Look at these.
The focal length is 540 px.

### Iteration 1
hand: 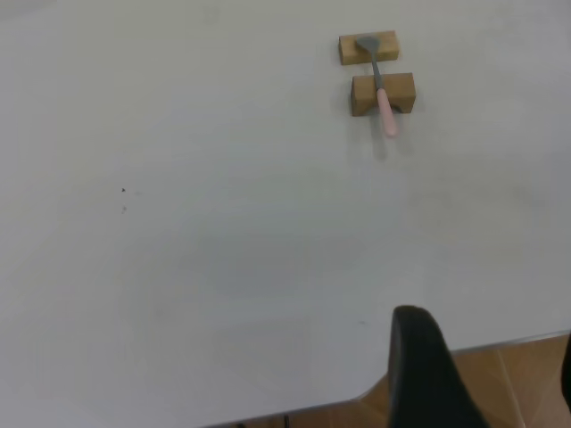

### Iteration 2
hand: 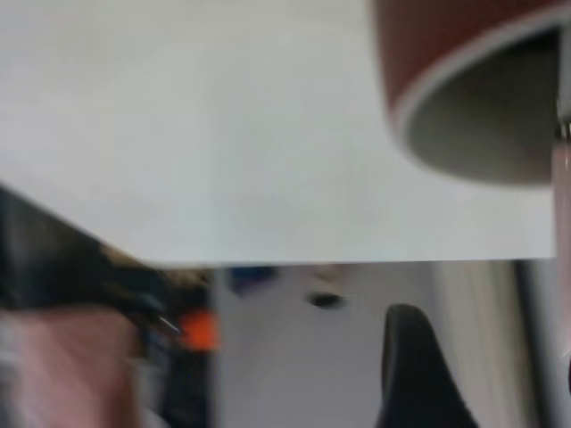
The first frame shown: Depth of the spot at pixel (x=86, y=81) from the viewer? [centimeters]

60

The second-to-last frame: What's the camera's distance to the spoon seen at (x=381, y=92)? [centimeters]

54

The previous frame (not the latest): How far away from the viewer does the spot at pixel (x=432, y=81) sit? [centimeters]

59

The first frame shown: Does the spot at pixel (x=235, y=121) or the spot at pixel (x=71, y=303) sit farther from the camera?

spot at pixel (x=235, y=121)

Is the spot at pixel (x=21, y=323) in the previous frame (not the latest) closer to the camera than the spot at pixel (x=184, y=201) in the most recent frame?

no

